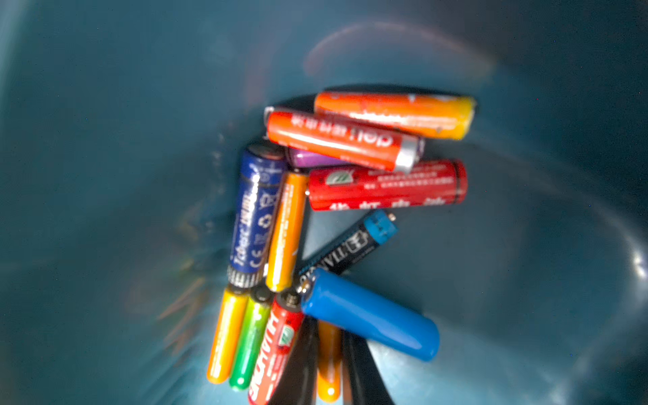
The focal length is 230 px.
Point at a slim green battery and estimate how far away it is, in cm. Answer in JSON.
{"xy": [260, 301], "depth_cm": 8.9}
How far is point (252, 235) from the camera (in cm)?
7.6
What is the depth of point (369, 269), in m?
0.083
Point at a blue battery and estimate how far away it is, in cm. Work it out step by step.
Position in the image: (336, 301)
Opposite edges: (300, 285), (439, 344)
Apparent size = sqrt((439 - 300)^2 + (344 - 285)^2) = 151 px
Physical size: about 5.1 cm
Depth = focal length * physical size / apparent size = 230 * 5.1 / 151 = 7.8 cm
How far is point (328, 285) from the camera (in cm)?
7.6
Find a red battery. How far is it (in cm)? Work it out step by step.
Position in the image: (347, 187)
Opposite edges: (309, 190), (466, 181)
Apparent size = sqrt((466 - 309)^2 + (190 - 181)^2) = 157 px
Physical size: about 4.5 cm
Depth = focal length * physical size / apparent size = 230 * 4.5 / 157 = 6.6 cm
